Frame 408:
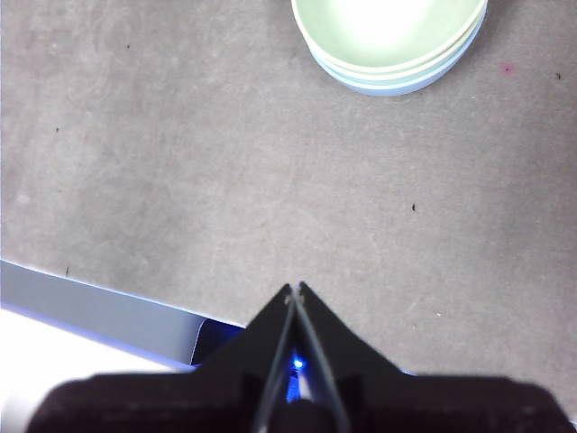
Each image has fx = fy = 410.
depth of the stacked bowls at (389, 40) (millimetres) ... 357
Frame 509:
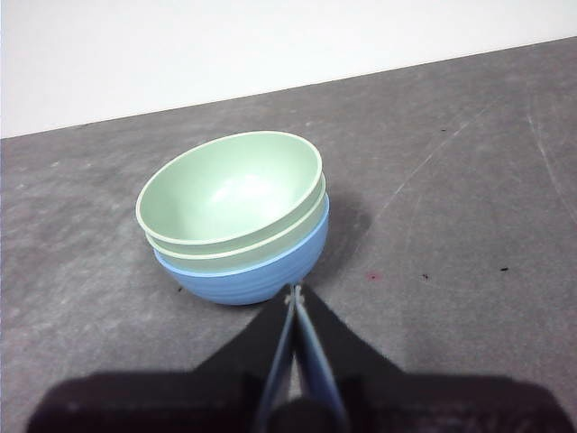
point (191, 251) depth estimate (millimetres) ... 249
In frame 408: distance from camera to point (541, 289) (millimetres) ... 298
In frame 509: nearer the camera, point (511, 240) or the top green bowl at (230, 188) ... point (511, 240)
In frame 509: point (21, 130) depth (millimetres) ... 852
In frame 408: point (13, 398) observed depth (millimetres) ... 419
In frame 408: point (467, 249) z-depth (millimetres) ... 317
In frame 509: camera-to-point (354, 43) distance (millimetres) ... 695
